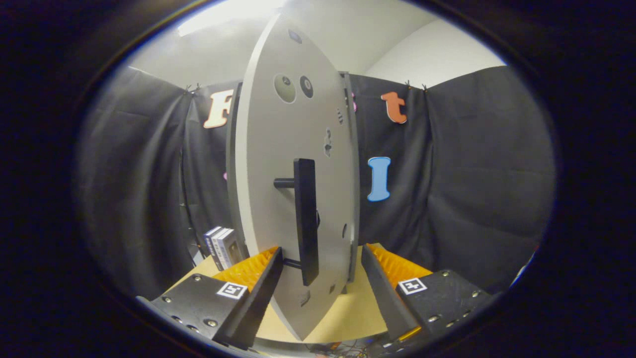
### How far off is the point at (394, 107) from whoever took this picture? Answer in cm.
91.2 centimeters.

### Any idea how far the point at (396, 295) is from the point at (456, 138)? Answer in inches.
47.5 inches.

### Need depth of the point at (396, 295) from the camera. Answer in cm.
6.8 centimeters.

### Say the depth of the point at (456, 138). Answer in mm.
780 millimeters.

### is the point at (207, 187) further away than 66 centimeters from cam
Yes.

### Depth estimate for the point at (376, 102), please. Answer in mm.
903 millimeters.

